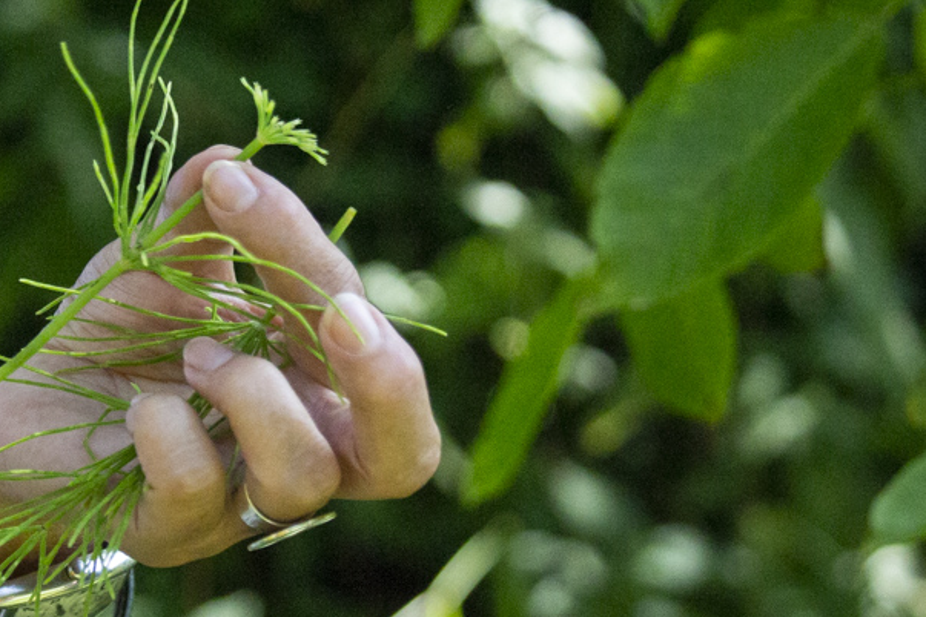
Which is further into the scene, the silver ring at (275, 527) or the green leaf at (728, 148)?
The green leaf.
Checking: how far is the green plant sprig from my camera right now (m)?
About 0.349 metres.
